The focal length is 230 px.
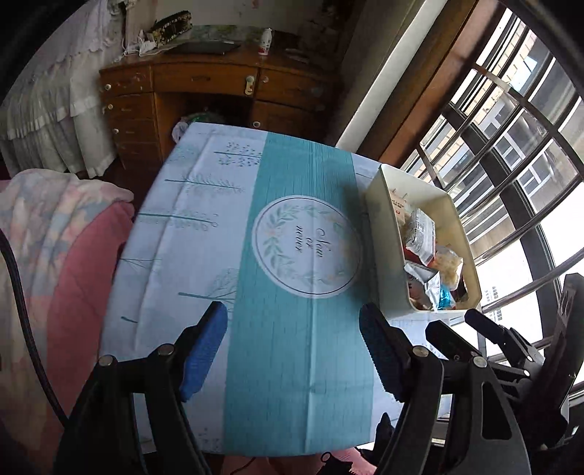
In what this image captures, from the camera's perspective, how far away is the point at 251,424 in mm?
236

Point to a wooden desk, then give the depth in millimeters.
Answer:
[204, 91], 757 millimeters

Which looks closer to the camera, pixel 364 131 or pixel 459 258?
pixel 459 258

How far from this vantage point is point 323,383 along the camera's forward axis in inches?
11.31

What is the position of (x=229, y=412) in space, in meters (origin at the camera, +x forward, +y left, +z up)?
(0.237, 0.083, -0.224)

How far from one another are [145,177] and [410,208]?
4.595 ft

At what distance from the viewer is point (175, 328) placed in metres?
0.273

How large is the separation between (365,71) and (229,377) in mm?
882

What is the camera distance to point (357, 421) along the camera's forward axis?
26.5cm

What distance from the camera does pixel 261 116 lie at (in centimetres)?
88.9

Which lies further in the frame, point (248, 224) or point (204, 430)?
point (248, 224)

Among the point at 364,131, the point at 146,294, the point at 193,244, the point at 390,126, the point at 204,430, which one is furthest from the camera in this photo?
the point at 364,131

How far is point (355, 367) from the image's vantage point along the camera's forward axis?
309 millimetres

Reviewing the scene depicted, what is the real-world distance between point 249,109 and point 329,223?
77.8 cm

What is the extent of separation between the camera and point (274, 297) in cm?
33.4

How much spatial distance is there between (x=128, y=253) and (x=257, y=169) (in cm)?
30.3

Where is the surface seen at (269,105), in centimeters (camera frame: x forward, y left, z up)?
(83.9, 9.0, 62.4)

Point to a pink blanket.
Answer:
(55,238)

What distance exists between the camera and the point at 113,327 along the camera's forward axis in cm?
24.1

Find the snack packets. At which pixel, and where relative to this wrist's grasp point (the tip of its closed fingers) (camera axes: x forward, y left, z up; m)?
[423,234], offset (0.233, -0.248, 0.060)
